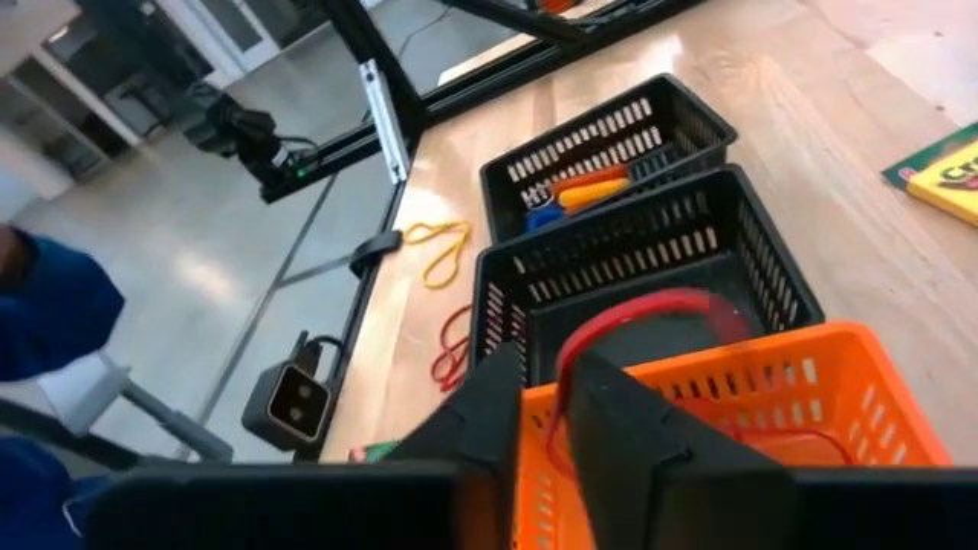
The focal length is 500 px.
End effector frame, image vertical: up or down toward the black tray at [653, 129]?
up

End effector frame, image vertical: up or down toward the orange tray at [810, 379]?
down

Operator question: is the black tray at [653, 129] to the gripper's left in this view?
nope

How far must you still advance to be level with the black tray at [653, 129]?
roughly 29.6 cm

